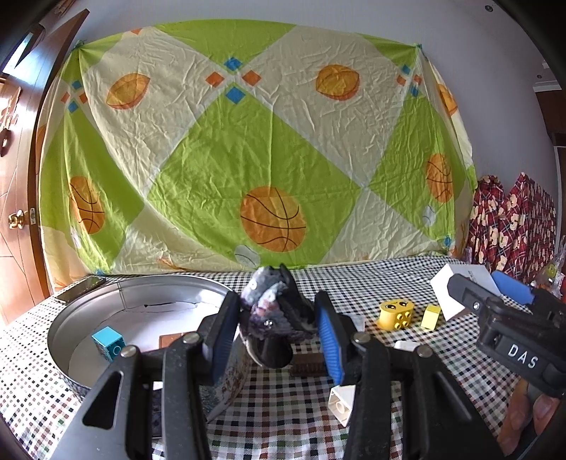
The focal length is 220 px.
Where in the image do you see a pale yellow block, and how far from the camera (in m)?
(431,317), 0.254 m

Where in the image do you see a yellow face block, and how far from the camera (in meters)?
[395, 313], 0.268 meters

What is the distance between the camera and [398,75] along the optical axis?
0.46m

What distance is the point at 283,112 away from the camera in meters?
0.45

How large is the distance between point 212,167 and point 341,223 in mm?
341

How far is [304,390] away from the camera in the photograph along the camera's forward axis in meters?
0.18

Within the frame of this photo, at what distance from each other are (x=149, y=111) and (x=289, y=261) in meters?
0.53

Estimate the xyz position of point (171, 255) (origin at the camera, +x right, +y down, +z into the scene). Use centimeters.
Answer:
(-26.7, 3.5, 50.4)

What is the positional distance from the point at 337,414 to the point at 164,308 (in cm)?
31.1

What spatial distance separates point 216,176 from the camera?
458 mm

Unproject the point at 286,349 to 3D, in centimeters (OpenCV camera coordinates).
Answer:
(0.6, 6.5, 12.0)

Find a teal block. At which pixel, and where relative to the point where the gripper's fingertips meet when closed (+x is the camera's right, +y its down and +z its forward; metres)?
(108, 342), offset (-0.202, 0.086, 0.049)

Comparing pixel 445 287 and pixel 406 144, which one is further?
pixel 406 144

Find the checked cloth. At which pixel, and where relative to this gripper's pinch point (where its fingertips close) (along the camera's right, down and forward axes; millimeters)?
(283, 407), offset (7, 123, 32)

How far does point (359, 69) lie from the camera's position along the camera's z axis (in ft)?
1.45

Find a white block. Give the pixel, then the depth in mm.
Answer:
(341, 402), 139 mm

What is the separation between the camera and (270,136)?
0.46 m

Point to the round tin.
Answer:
(67, 329)

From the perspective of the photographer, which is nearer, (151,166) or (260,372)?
(260,372)

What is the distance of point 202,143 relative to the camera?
43.2cm

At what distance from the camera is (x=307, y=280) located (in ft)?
1.58

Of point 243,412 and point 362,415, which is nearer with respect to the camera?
point 362,415

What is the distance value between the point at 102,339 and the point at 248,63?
62.7 cm
